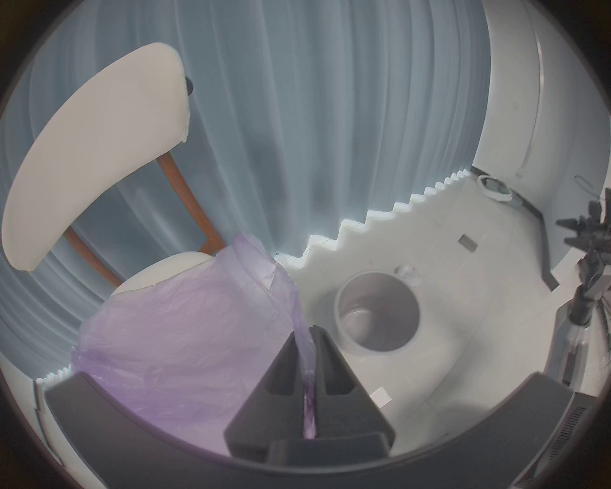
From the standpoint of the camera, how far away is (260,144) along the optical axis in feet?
1.345

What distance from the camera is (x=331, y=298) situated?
65.8 centimetres

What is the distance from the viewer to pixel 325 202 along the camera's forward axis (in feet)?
2.221

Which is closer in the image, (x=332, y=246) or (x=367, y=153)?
(x=367, y=153)

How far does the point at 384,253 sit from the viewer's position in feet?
2.524

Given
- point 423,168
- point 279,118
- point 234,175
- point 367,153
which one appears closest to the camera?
point 279,118

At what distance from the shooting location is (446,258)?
2.261 feet

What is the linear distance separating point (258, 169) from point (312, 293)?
0.519m

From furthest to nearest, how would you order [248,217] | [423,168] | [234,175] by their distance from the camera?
[423,168], [248,217], [234,175]

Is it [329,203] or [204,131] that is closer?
[204,131]

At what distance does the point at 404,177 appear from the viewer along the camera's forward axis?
2.778 ft

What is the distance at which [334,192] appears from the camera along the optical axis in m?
0.622

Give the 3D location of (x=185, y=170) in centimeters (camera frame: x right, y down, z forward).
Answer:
(-33.2, -20.5, 36.6)

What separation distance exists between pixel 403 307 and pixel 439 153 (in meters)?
1.134

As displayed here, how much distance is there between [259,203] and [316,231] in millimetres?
342

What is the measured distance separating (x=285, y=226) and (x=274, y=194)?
5.46 inches

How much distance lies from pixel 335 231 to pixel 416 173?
638 mm

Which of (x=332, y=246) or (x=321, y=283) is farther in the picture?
(x=332, y=246)

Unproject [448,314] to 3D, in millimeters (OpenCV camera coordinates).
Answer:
(589, 287, 512)

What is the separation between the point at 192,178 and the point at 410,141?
986 mm

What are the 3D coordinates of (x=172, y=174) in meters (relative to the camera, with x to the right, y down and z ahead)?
(-0.242, -0.128, 0.232)

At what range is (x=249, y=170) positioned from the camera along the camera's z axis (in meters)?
0.484

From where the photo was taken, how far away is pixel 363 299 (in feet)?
1.789
